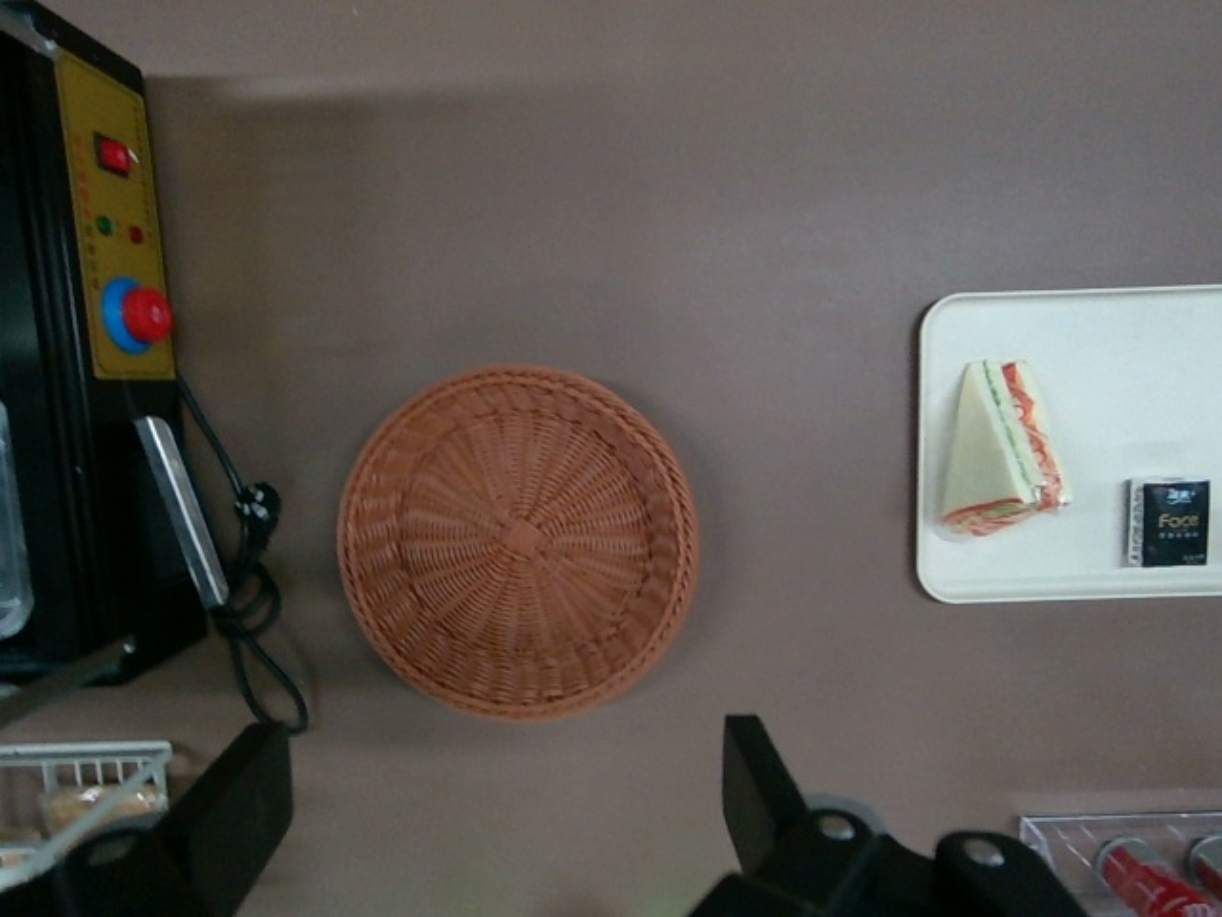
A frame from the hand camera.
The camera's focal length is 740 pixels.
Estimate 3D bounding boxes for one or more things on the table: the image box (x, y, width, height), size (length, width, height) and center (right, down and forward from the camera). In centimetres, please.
1. round wicker basket: [338, 365, 361, 355], [28.5, 28.3, 5.5], [-7.5, 7.0, 62.7] cm

